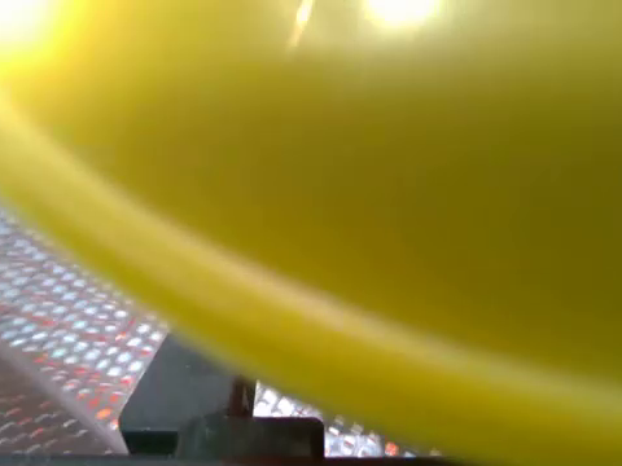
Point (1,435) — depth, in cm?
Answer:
Approximately 22.0 centimeters.
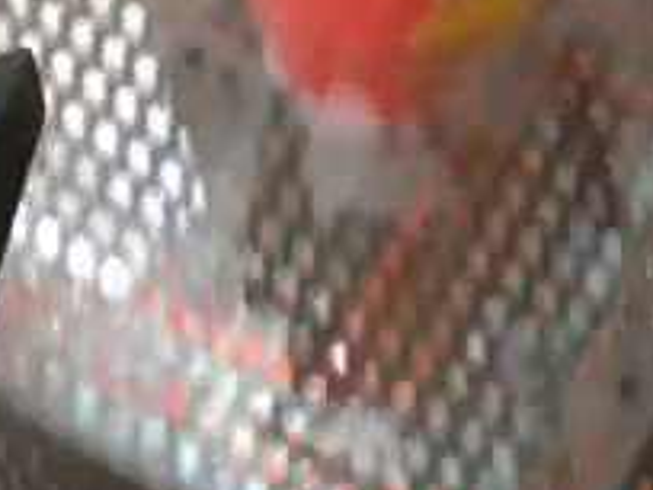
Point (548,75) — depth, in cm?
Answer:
Approximately 29.5 centimeters.
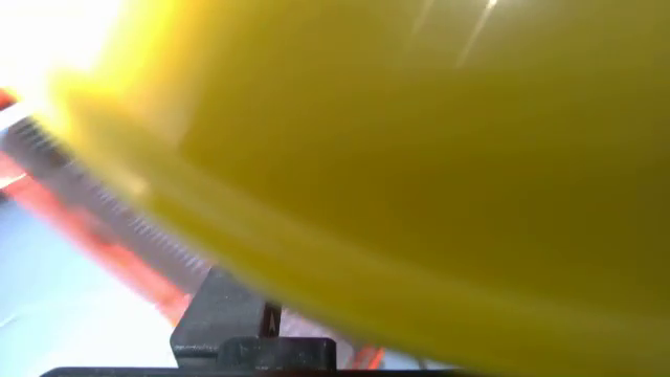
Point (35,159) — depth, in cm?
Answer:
Approximately 44.2 centimeters.
